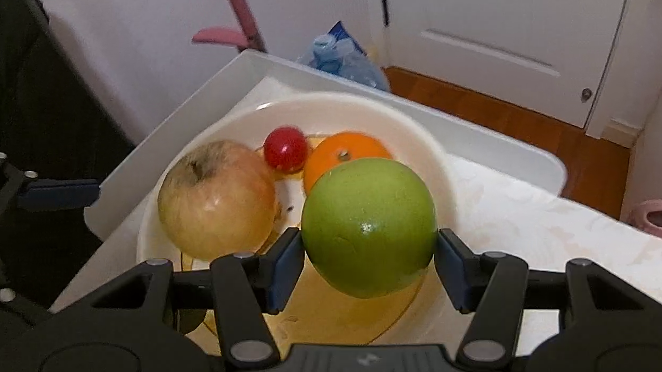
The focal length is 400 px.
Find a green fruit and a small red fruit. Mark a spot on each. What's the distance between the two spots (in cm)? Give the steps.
Green fruit: at (368, 217), depth ~ 12.1 cm
Small red fruit: at (285, 145), depth ~ 25.9 cm
Offset in the image plane ~ 5.8 cm
Depth offset = 25.9 - 12.1 = 13.8 cm
Straight-line distance = sqrt(offset in the image plane**2 + depth offset**2) = sqrt(5.8**2 + 13.8**2) = 15.0 cm
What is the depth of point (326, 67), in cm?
89.9
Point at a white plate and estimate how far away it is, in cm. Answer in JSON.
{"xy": [318, 313], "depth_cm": 20.8}
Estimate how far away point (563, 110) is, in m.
1.217
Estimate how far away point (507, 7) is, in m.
1.071
